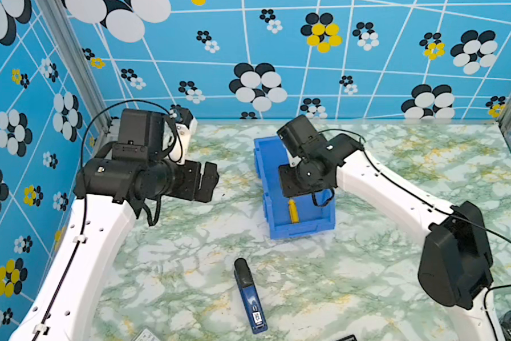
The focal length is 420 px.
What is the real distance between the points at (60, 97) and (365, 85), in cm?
80.0
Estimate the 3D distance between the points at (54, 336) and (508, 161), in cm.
112.5
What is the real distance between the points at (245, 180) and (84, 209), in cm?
62.0
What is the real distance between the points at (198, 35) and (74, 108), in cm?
39.1
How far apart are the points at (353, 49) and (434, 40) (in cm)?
20.2
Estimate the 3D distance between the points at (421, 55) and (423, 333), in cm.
67.5
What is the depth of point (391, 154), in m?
1.153
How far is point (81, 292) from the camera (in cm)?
43.7
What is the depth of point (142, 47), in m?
1.074
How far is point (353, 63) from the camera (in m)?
1.114
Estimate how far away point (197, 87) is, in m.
1.186
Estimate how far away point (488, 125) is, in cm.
122.8
